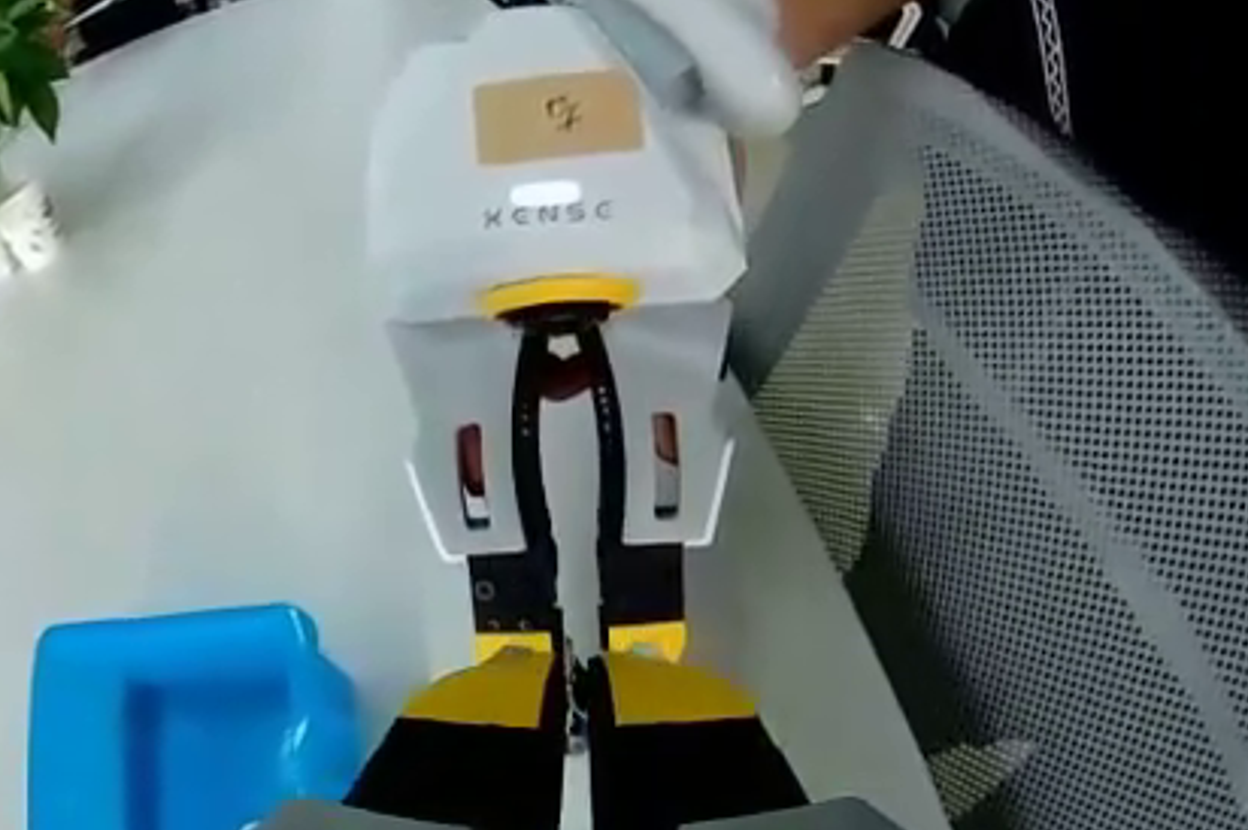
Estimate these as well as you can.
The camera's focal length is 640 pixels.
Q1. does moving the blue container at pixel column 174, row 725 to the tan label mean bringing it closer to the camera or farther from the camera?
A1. closer

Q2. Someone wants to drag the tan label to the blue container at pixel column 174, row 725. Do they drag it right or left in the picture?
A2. left

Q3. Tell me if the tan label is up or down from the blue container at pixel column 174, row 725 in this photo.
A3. up

